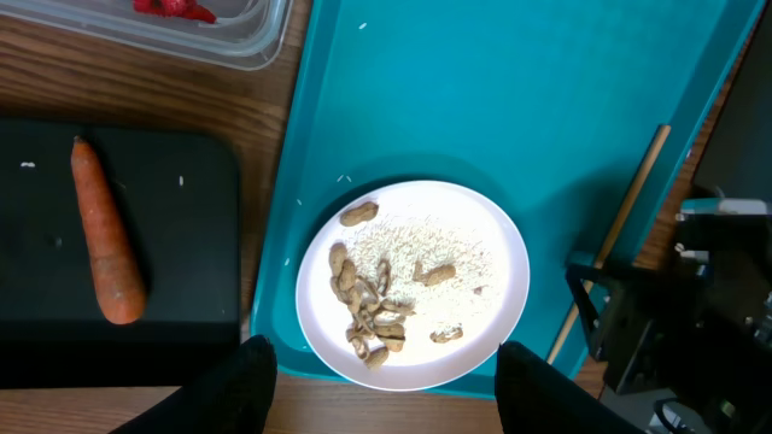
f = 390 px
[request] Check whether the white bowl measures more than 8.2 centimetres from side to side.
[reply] Yes
